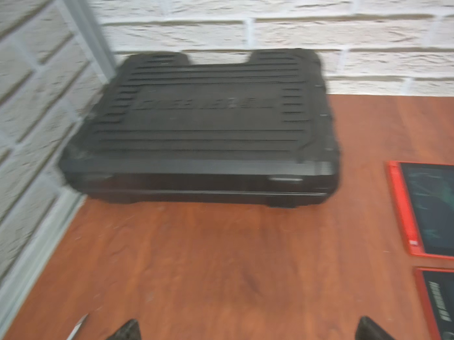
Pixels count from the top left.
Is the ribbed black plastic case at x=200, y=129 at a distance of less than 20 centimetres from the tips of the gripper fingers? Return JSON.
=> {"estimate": false}
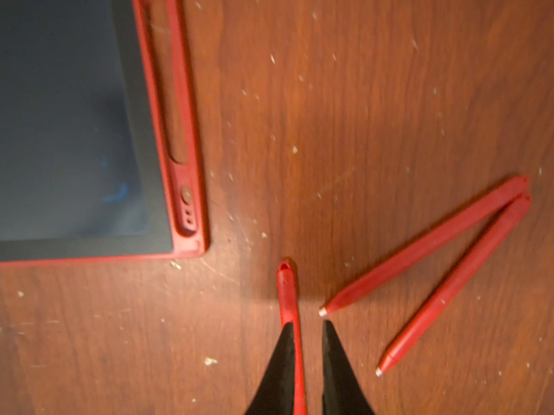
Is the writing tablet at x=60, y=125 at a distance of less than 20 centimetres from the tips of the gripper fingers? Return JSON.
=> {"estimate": true}
